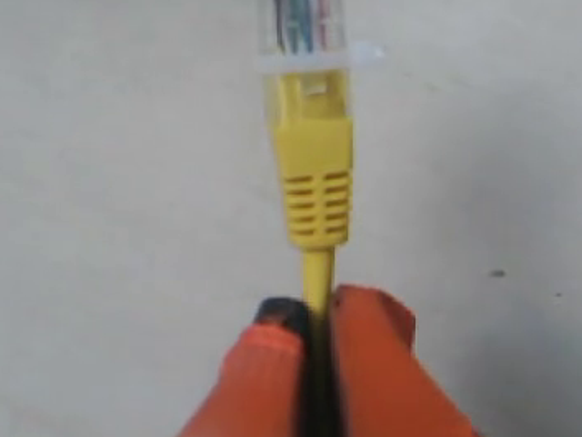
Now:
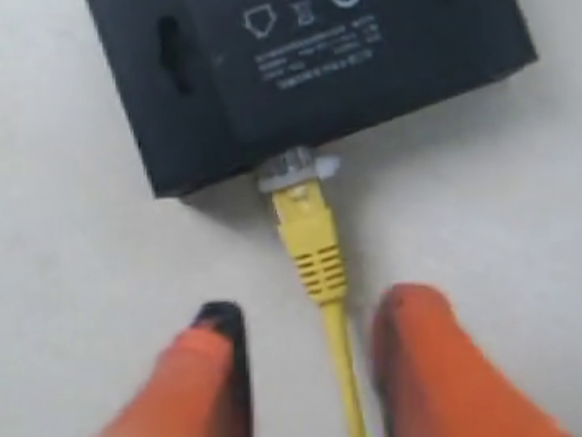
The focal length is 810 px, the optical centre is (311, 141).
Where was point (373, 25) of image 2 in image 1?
out of view
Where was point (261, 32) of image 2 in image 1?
out of view
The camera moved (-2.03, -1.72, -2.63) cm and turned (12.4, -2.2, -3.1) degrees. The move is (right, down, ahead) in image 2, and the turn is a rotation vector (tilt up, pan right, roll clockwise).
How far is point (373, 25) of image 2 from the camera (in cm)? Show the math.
Match in image 1: out of view, so can't triangulate
Estimated depth ~ 16.6 cm
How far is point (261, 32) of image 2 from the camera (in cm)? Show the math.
Match in image 1: out of view, so can't triangulate
Estimated depth ~ 16.6 cm
